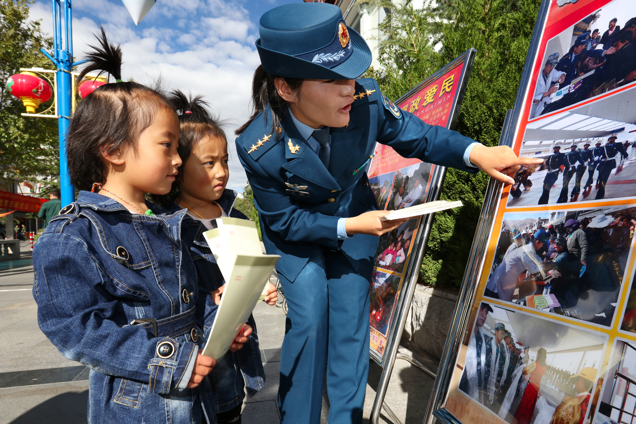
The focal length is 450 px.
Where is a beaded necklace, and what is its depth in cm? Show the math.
Pixel: (120, 198)
Opposite edges: (93, 185), (153, 215)
Apparent span = sqrt((153 - 93)^2 + (215 - 185)^2) = 67 px
Physical span ≈ 13.9 cm
Depth = focal length * physical span / apparent span = 450 * 13.9 / 67 = 93.4 cm
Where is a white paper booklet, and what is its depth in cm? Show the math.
Pixel: (239, 299)
Opposite edges: (211, 356), (257, 238)
Apparent span = sqrt((257 - 211)^2 + (356 - 238)^2) = 127 px
Physical span ≈ 21.3 cm
Depth = focal length * physical span / apparent span = 450 * 21.3 / 127 = 75.5 cm
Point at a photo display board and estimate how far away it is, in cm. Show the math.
Pixel: (405, 194)
Opposite edges: (372, 356), (466, 51)
Apparent span = sqrt((466 - 372)^2 + (356 - 51)^2) = 319 px
Physical span ≈ 100.6 cm
Depth = focal length * physical span / apparent span = 450 * 100.6 / 319 = 141.9 cm
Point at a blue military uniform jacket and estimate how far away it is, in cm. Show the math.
Pixel: (333, 189)
Opposite edges: (261, 217), (438, 126)
Apparent span = sqrt((438 - 261)^2 + (217 - 126)^2) = 199 px
Physical span ≈ 51.7 cm
Depth = focal length * physical span / apparent span = 450 * 51.7 / 199 = 116.9 cm
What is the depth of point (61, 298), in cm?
75.3
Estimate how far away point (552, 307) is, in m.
0.77
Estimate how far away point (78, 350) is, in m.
0.74
